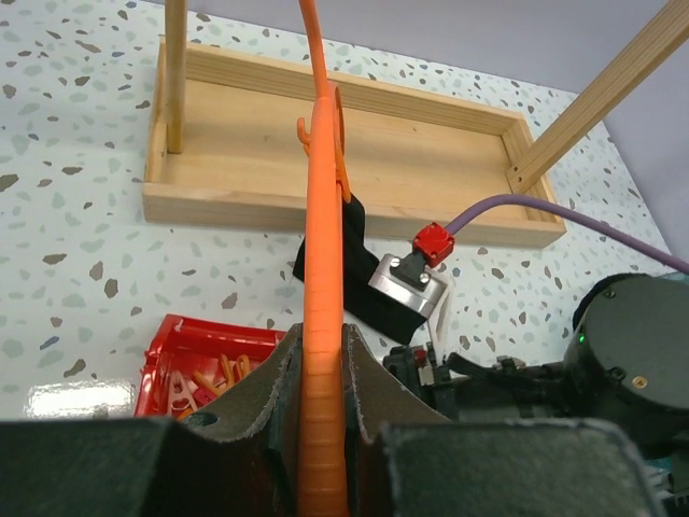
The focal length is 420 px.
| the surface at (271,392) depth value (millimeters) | 87 |
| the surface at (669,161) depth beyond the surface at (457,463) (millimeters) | 761 |
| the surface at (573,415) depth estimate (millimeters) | 206 |
